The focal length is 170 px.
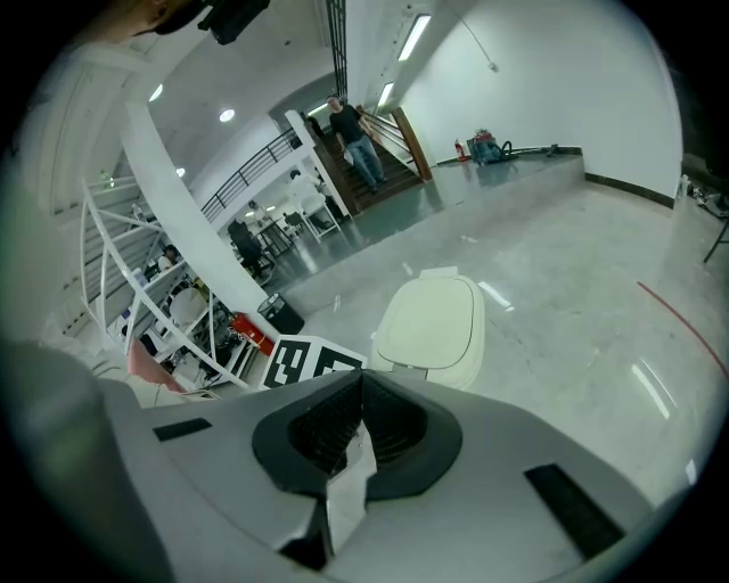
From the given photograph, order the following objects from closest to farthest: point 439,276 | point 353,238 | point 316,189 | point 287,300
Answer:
1. point 439,276
2. point 287,300
3. point 353,238
4. point 316,189

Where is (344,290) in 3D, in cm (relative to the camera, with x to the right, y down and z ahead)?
(-16.8, 1.6, 137.1)

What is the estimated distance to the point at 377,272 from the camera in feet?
4.291

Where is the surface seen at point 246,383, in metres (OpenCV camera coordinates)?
(-0.964, 0.766, 1.131)

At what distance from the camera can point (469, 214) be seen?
1.109 m

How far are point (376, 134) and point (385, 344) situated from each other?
5.169 m

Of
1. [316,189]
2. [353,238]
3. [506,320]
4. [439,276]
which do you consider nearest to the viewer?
[439,276]

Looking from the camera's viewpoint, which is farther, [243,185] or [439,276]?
[243,185]

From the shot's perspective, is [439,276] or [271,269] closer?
[439,276]

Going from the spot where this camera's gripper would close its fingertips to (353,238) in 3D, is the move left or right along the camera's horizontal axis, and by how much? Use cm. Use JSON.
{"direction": "left", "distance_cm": 10.5}

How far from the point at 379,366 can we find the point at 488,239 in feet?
4.030

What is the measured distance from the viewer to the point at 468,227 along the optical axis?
1.155m

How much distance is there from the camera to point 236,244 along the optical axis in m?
2.486

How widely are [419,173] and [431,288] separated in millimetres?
2934

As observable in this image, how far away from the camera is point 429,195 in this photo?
1.632m

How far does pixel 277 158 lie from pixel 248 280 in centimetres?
639.3

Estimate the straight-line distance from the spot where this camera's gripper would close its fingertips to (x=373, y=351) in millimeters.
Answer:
250

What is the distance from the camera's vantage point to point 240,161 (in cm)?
481.1

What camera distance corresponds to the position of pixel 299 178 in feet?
6.926

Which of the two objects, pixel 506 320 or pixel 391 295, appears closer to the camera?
pixel 506 320

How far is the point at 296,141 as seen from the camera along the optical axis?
476.4 centimetres

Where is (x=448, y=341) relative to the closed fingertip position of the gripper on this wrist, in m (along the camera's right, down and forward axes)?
(0.154, 0.040, 0.176)

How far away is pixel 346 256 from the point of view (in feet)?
4.170

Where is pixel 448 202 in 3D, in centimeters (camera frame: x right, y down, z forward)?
(65.4, -68.7, 120.1)

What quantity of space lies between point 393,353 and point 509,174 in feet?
6.239

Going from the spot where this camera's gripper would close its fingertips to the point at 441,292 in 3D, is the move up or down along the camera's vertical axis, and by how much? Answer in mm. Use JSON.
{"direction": "up", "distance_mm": 46}

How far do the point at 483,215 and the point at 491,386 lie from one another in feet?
3.960
